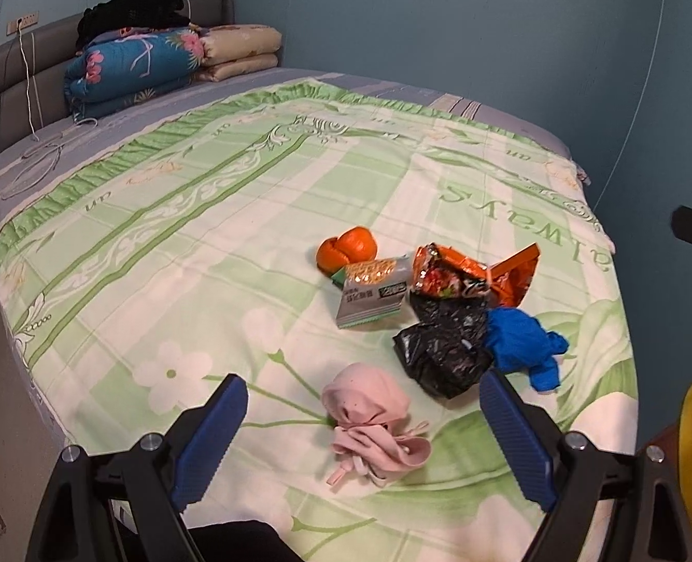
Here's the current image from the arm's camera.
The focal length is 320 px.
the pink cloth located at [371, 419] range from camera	19.4 centimetres
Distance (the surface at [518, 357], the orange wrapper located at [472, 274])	9.4 centimetres
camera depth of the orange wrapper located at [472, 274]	29.7 centimetres
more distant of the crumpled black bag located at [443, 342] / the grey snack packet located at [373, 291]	the grey snack packet
